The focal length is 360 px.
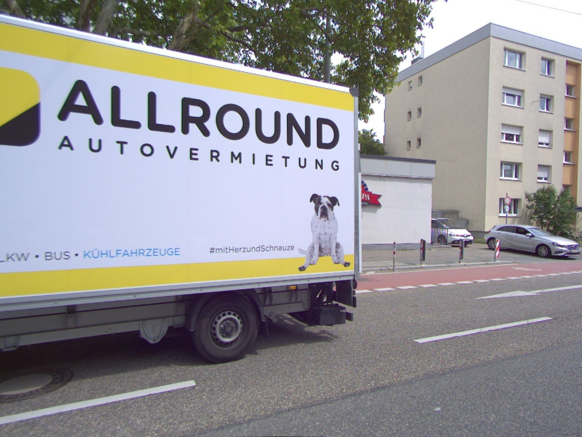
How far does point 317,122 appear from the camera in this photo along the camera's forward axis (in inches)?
167

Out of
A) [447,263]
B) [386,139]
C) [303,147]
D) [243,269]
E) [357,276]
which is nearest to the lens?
[243,269]

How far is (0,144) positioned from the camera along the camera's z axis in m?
3.02

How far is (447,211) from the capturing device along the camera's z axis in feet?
99.7

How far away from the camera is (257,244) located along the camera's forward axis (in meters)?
3.85

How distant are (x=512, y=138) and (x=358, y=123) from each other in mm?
30100

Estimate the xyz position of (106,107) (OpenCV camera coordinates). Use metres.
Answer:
(-1.65, -0.95, 3.16)

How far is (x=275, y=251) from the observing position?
3972 mm

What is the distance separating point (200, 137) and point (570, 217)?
38.0 meters

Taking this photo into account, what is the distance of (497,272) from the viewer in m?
11.2

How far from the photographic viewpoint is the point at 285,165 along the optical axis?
4024mm

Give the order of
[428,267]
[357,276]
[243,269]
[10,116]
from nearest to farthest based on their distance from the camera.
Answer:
[10,116]
[243,269]
[357,276]
[428,267]

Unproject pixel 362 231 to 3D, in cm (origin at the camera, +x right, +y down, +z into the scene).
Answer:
(91, 16, 457)

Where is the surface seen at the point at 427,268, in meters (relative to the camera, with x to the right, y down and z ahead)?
(4.40, 1.56, 11.61)

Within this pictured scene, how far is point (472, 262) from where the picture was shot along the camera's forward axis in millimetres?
13892

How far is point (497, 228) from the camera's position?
1997cm

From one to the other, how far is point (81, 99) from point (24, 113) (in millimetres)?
2309

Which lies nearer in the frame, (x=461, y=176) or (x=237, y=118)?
(x=237, y=118)

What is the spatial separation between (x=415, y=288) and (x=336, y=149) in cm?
498

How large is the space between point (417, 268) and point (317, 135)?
8.81 metres

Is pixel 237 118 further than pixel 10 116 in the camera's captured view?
Yes

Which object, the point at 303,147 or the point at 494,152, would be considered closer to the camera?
the point at 303,147

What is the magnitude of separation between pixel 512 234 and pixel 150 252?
20.4 meters
